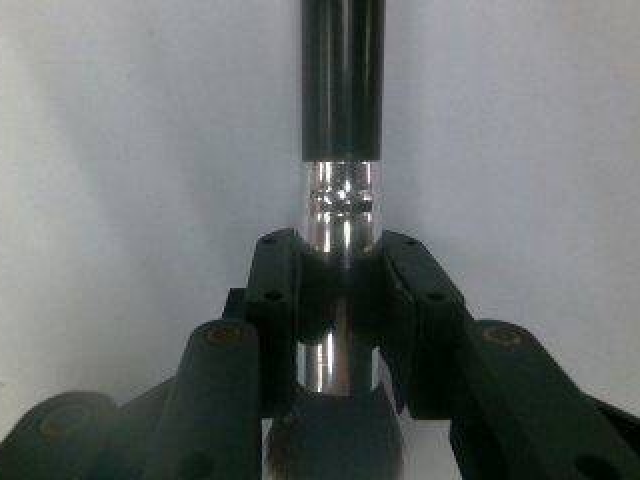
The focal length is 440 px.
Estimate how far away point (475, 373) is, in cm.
6.3
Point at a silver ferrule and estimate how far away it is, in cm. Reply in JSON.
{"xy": [341, 227], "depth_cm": 8.0}
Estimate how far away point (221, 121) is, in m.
0.102
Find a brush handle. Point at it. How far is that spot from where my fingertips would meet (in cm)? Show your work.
Where the fingertips would meet: at (331, 264), depth ≈ 11.2 cm
Brush handle: at (341, 23), depth ≈ 7.5 cm
Forward = object depth - fingertip depth = 7.5 - 11.2 = -3.7 cm
Right of the fingertips ≈ -0.1 cm
Down from the fingertips ≈ -4.4 cm
Distance = √(forward² + right² + down²) = √((-3.7)² + (-0.1)² + (-4.4)²) = 5.7 cm
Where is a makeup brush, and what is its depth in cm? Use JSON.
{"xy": [335, 441], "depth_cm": 8.1}
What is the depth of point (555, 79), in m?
0.097
